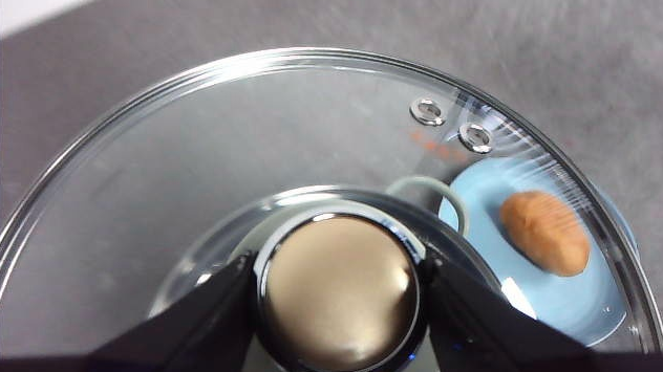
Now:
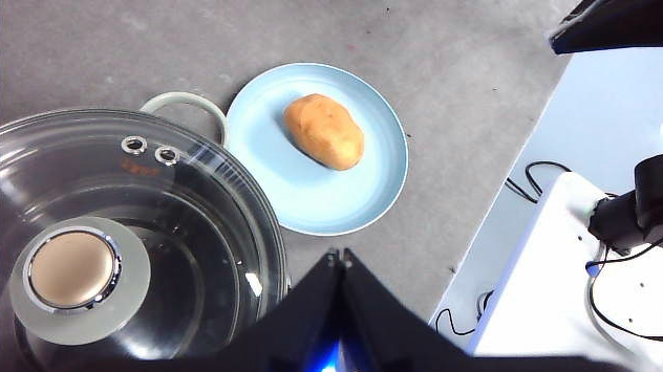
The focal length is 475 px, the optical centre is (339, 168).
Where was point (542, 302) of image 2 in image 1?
out of view
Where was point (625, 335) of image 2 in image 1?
out of view
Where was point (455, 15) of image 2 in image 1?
out of view
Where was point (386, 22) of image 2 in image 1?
[609, 121]
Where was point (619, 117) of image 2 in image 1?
out of view
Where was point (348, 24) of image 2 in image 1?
[567, 120]
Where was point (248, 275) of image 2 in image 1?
out of view
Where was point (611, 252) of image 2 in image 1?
out of view
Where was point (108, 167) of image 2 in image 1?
hidden
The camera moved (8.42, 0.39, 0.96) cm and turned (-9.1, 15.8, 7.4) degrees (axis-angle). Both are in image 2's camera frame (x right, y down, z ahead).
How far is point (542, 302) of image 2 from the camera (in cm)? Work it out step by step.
Match in image 1: out of view, so can't triangulate
Estimated depth ≈ 58.4 cm
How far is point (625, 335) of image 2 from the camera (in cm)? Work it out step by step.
Match in image 1: out of view, so can't triangulate
Estimated depth ≈ 57.4 cm
